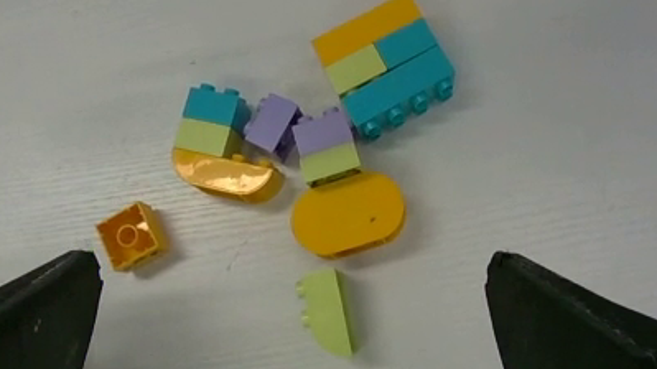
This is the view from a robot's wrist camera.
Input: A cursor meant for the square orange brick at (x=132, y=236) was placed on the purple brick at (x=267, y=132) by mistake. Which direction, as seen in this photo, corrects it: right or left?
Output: left
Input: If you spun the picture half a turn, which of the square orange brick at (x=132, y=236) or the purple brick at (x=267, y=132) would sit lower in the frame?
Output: the purple brick
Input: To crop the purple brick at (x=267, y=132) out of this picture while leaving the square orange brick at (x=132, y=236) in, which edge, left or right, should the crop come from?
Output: right
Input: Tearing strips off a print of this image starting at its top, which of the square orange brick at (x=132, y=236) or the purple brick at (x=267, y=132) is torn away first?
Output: the purple brick
